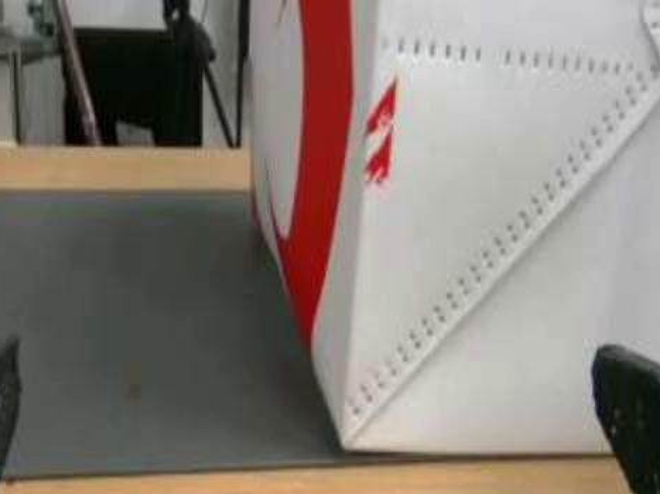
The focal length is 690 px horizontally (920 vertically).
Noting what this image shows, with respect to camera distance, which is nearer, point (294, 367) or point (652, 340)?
point (652, 340)

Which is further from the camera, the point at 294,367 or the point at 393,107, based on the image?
the point at 294,367

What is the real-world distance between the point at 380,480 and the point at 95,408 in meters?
0.104

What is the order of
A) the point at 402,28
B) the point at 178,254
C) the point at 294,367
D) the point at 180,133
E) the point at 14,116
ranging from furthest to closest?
the point at 180,133 → the point at 14,116 → the point at 178,254 → the point at 294,367 → the point at 402,28

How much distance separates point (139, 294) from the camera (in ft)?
1.145

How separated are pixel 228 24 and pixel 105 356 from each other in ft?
8.100

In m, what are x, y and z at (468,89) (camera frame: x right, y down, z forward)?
(0.039, -0.034, 0.208)

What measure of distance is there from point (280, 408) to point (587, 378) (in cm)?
10.2

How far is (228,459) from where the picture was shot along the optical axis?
214mm

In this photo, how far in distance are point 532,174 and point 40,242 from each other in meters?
0.326

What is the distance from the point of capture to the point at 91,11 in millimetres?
2689

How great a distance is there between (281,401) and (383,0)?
11.2 cm

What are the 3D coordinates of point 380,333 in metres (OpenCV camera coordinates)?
(0.015, 0.020, 0.214)

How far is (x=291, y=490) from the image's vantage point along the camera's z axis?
0.665ft

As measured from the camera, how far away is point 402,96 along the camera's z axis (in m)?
0.204

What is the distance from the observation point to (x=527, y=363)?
0.224 meters

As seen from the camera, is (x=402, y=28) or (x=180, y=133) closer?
(x=402, y=28)

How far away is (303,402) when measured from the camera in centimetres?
25.2

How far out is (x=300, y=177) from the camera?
0.268 meters

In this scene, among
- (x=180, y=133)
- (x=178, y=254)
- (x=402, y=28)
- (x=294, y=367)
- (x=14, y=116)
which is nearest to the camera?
(x=402, y=28)

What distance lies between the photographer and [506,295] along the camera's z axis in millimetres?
219

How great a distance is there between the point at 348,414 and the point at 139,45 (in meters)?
2.663

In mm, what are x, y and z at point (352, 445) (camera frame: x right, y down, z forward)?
(7, 48, 218)
